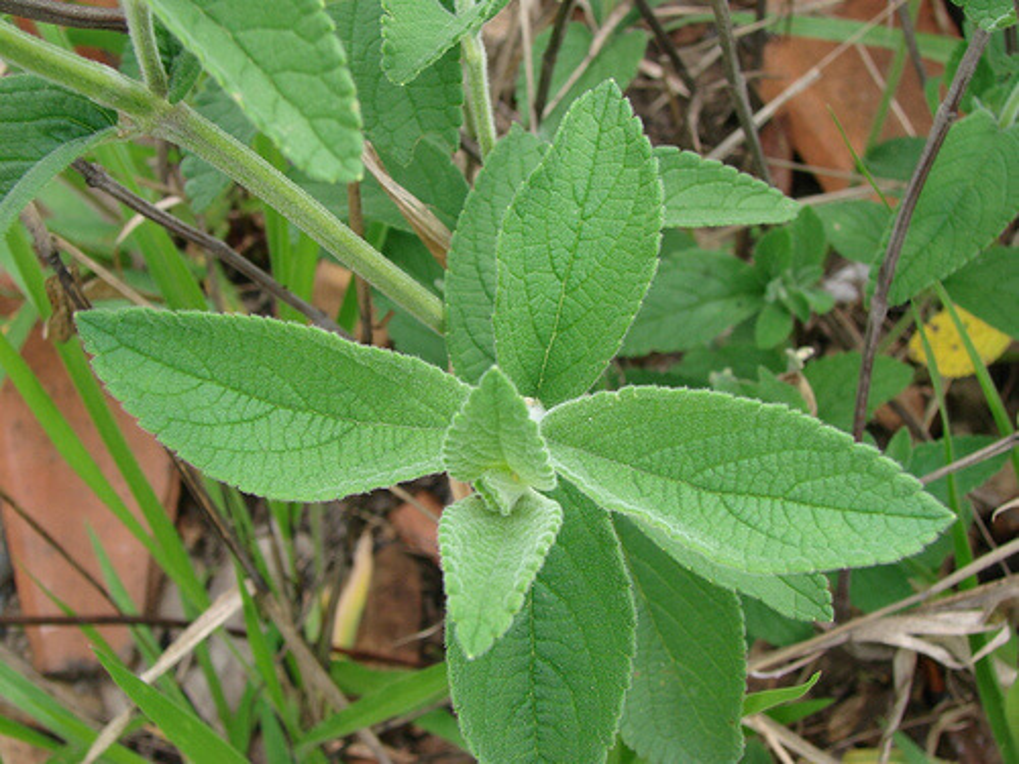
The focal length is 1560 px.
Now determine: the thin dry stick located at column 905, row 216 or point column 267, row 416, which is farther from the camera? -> the thin dry stick located at column 905, row 216
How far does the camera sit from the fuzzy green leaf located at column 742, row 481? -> approx. 27.8 cm
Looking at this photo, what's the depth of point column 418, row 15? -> approx. 31.5 cm
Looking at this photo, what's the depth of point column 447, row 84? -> approx. 34.3 cm
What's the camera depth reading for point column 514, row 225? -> approx. 29.8 cm
